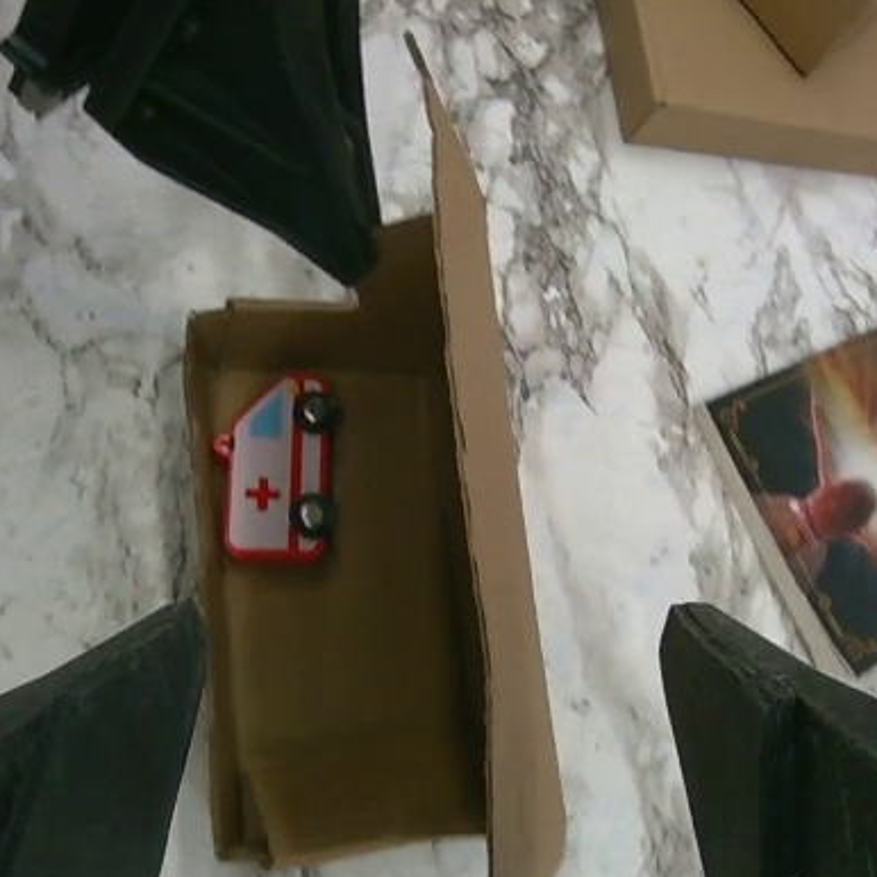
**Question:** Width of the ambulance please. (Unit: inches)
**Answer:** About 1.5 inches

**Question:** Which lies at a shorter distance from the camera: the ambulance or the plain brown cardboard box at pixel (x=703, y=80)?
**Answer:** The ambulance

**Question:** Estimate the physical length of the ambulance from the picture. (Unit: inches)
**Answer:** About 2.7 inches

